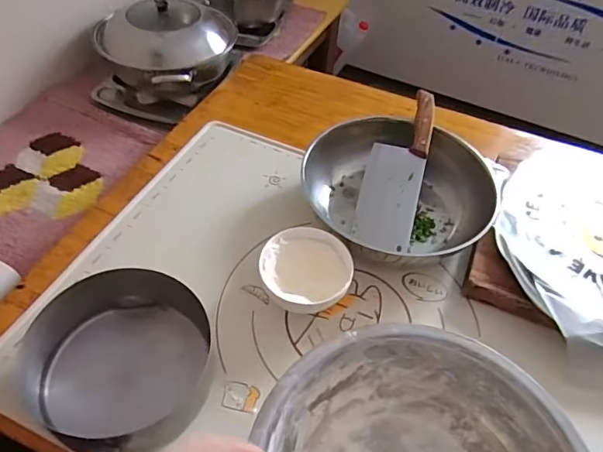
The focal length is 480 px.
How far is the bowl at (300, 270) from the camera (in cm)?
68.7
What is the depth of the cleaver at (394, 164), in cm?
79.8
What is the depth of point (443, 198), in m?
0.73
